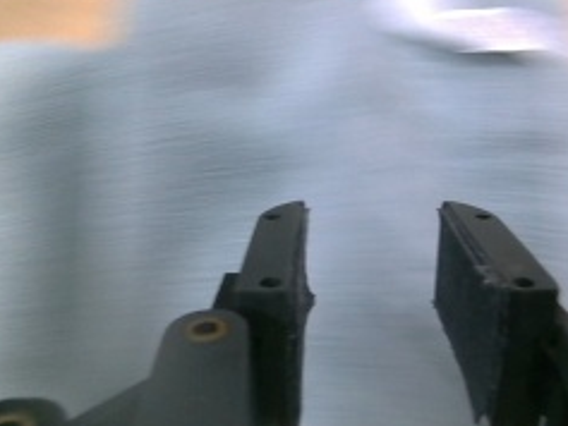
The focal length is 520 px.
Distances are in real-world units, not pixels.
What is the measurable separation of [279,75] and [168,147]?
62 mm

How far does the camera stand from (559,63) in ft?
0.72

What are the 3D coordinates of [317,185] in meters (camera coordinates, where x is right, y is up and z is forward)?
(0.014, 0.011, 0.205)

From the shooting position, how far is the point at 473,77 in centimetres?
22.4

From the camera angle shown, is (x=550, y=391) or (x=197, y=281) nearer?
(x=550, y=391)

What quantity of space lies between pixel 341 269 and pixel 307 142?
6.1cm

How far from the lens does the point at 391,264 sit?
181mm

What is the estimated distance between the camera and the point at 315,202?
201 mm

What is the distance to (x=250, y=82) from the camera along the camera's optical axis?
9.30 inches

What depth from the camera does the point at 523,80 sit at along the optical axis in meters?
0.22

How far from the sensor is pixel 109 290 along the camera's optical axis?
0.616ft

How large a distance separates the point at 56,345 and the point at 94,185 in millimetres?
60

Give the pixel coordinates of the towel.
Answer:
(63,166)

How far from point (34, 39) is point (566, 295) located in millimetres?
301

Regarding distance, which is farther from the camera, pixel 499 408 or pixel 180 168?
pixel 180 168

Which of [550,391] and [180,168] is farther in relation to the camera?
[180,168]

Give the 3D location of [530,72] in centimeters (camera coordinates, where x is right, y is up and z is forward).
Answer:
(10.8, 6.1, 21.9)

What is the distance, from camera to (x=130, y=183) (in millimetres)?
206
